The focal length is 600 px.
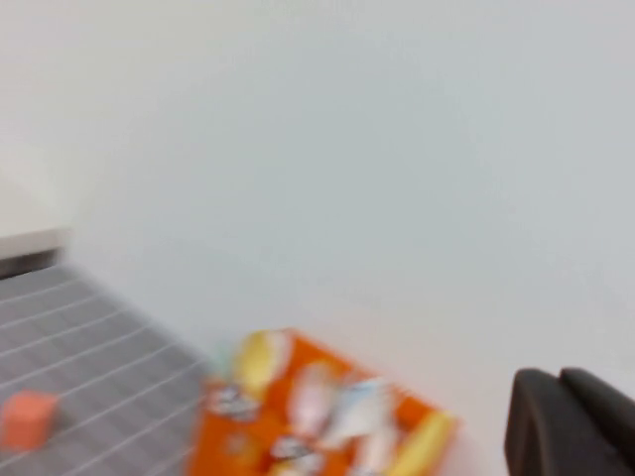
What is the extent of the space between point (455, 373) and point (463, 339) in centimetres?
4.0

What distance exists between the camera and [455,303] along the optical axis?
0.608 metres

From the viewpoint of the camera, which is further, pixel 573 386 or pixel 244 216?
pixel 244 216

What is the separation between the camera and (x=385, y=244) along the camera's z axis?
0.637 m

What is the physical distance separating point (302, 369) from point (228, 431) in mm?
113

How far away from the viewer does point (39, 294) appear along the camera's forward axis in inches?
31.84

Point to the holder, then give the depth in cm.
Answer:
[229, 447], 54.6 cm

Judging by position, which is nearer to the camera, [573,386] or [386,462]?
[573,386]

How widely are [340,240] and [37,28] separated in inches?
22.52

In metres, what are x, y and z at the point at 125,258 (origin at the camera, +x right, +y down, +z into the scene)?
(-0.270, 0.011, 0.860)

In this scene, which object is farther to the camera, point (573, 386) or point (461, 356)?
point (461, 356)

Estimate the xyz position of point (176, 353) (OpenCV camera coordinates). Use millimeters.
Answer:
(-180, 132, 777)

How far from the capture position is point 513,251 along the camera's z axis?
22.51 inches

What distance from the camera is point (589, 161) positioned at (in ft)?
1.712

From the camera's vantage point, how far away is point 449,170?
586 mm

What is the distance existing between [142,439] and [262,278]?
0.227m

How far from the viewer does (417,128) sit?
1.960 ft

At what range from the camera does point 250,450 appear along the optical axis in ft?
1.753
